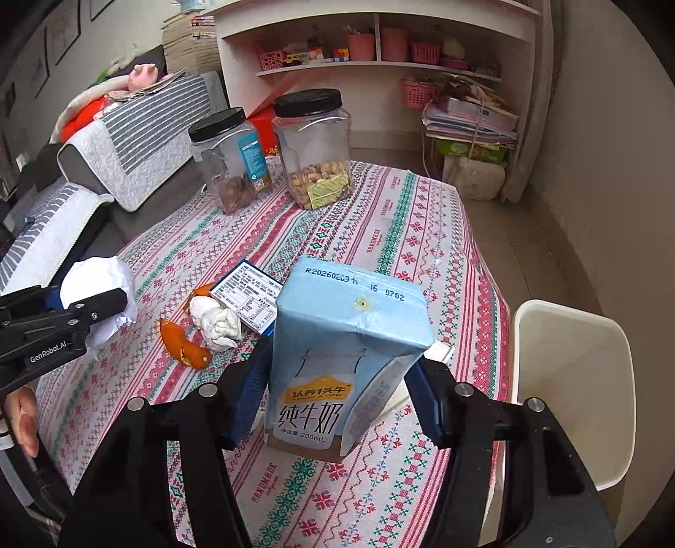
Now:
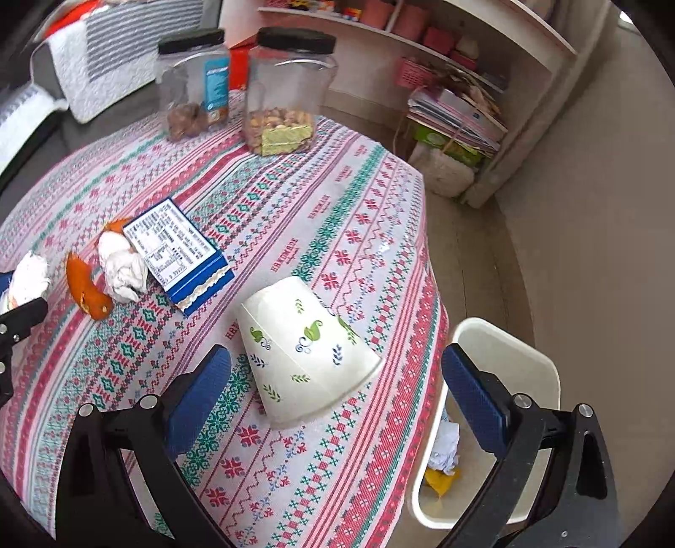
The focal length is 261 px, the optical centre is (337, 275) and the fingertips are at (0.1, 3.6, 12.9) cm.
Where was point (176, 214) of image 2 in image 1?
[255, 272]
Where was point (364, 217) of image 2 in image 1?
[413, 240]
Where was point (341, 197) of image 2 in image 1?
[389, 228]
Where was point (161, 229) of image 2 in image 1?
[245, 286]
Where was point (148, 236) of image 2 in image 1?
[235, 293]
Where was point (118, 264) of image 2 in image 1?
[214, 319]
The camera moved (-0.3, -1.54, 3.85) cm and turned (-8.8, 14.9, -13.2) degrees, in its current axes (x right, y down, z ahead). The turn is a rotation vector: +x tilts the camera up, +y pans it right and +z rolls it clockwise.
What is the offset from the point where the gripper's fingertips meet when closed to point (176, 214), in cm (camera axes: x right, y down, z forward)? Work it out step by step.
Same point in image 1: (255, 272)
Lens distortion: too large to triangulate
Depth: about 19.4 cm
Right of the camera: about -14.3 cm
Down from the camera: about -5.4 cm
Offset = (right, down, depth) - fingertips = (-14.3, -5.4, 19.4) - (0.1, 3.6, 12.9) = (-14.4, -9.0, 6.5) cm
Between the fingers? no
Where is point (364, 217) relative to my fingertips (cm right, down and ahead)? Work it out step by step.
Same point in image 1: (413, 240)
Lens distortion: small
With the camera's turn undone = (413, 240) rotated by (8.8, -14.9, 13.2) degrees = (355, 211)
Shift in x = 355 - 364 = -9 px, too small to triangulate
Depth: about 27.1 cm
Right of the camera = (x - centre x) * depth / focal length = (364 - 337) * 27.1 / 261 = 2.8 cm
Down from the camera = (y - centre y) * depth / focal length = (217 - 275) * 27.1 / 261 = -6.0 cm
Offset = (right, down, depth) - fingertips = (2.8, -6.0, 27.1) - (0.1, 3.6, 12.9) = (2.7, -9.6, 14.2) cm
Between the fingers? no
